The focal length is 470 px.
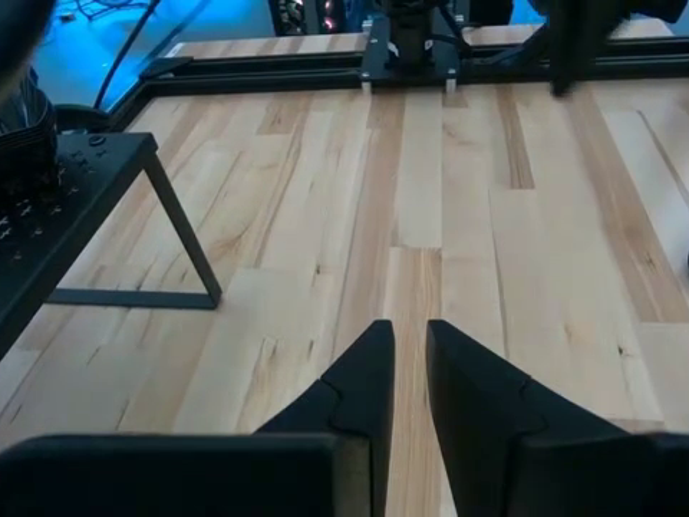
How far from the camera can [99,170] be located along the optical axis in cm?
25.4

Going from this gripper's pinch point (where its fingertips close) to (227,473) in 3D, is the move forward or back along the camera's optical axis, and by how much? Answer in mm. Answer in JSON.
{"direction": "back", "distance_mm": 73}

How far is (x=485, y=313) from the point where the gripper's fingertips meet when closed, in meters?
0.247

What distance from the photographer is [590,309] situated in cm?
32.8

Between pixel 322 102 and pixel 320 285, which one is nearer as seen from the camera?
pixel 320 285

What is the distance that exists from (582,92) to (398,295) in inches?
14.73

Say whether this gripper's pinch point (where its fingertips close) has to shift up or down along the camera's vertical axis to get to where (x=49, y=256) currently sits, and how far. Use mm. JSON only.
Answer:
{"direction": "up", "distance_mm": 21}

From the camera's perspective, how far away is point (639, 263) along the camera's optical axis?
351 mm

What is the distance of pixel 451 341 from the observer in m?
0.091

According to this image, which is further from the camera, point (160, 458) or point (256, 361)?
point (256, 361)

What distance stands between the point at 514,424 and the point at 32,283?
203mm

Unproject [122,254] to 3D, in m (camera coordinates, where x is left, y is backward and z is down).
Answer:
(0.203, -0.437, -0.003)

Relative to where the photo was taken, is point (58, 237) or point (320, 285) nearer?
point (58, 237)

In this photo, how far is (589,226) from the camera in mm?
386

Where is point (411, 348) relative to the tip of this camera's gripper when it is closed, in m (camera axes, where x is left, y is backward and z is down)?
(-0.032, -0.218, 0.043)

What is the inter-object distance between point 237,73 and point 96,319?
16.12 inches

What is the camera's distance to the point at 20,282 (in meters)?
0.195

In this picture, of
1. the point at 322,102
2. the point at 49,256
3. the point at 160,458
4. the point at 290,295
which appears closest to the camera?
the point at 160,458

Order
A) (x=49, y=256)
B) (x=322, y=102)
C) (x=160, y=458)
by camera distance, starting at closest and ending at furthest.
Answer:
(x=160, y=458)
(x=49, y=256)
(x=322, y=102)

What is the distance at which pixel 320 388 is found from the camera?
2.83 inches

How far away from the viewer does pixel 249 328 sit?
14.14 inches

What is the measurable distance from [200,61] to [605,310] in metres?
0.632

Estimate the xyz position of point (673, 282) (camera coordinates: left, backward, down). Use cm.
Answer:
(-24.8, -33.4, 1.8)

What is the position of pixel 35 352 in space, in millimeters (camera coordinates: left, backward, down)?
(239, -369, 73)

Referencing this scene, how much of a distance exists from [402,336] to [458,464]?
0.256m

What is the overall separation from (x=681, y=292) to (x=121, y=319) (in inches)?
17.02

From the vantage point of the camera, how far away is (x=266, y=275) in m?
0.396
